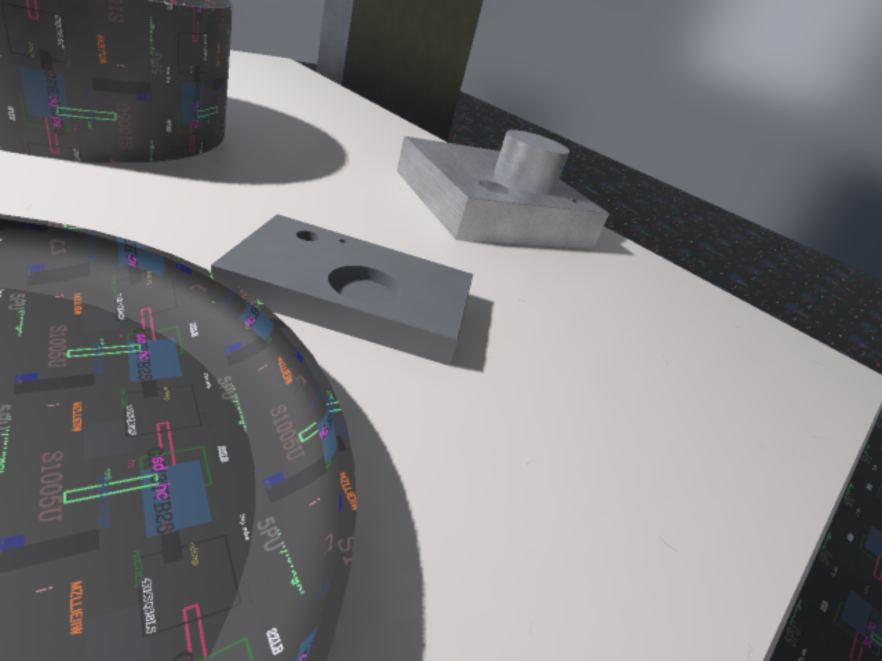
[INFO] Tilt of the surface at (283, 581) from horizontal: 25°
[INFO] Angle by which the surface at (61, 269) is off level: 28°
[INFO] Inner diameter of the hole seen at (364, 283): 3.7 cm
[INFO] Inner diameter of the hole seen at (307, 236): 1.3 cm
